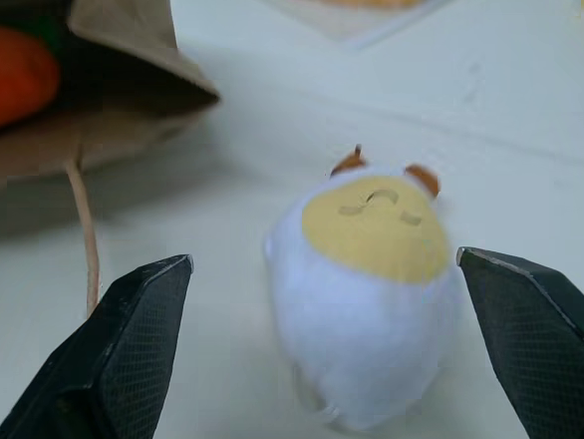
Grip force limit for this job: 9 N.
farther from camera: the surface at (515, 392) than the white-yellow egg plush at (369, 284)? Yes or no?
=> No
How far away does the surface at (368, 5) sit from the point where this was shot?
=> 14.3 inches
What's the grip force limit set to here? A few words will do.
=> 9 N
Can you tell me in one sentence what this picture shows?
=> Two dark gripper fingers are on either side of a white plush toy with a yellow face on a white surface, with a brown paper bag holding something orange nearby.
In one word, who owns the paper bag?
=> Unknown
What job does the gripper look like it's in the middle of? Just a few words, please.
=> Picking up a plush toy
